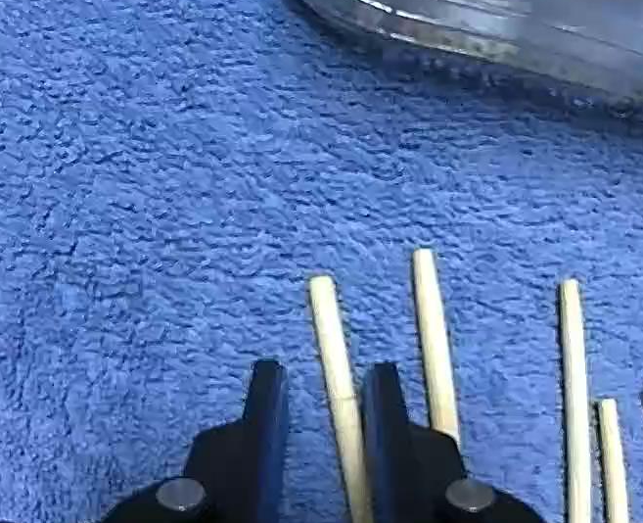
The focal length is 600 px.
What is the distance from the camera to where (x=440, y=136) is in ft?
0.497

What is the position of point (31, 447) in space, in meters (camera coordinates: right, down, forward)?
(-0.062, 0.040, 0.114)

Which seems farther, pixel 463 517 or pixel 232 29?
pixel 232 29

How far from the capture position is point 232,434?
95mm

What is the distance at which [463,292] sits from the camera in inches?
5.45

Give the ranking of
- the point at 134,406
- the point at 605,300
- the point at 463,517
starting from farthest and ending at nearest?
the point at 605,300, the point at 134,406, the point at 463,517

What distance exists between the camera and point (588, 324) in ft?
0.462

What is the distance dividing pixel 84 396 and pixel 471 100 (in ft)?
0.403

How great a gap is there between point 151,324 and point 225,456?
1.82 inches

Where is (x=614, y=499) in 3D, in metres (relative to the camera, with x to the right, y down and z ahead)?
(0.070, 0.058, 0.124)

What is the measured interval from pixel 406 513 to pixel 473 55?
118mm

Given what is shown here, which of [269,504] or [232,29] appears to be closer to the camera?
[269,504]

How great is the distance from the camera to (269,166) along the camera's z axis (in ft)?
0.466

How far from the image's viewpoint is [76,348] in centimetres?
12.2

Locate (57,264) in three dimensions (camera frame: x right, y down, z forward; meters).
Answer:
(-0.060, 0.001, 0.127)

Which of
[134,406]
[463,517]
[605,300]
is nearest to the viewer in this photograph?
[463,517]

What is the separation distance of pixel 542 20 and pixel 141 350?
122 millimetres

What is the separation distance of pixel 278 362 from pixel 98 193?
59 mm

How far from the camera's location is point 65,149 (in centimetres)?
13.7

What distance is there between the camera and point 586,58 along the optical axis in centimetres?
14.2

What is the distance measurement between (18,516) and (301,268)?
0.085 meters

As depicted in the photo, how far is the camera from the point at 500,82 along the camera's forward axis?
160 mm
